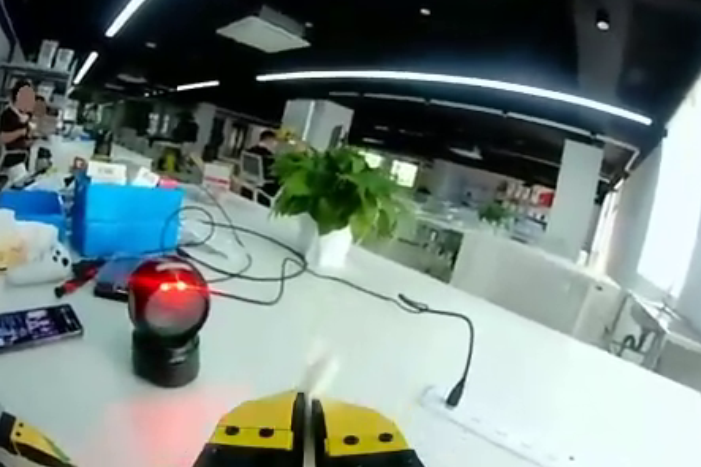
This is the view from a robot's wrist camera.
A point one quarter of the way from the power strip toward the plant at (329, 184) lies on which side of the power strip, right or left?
Left.
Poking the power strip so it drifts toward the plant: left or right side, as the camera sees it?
Right.
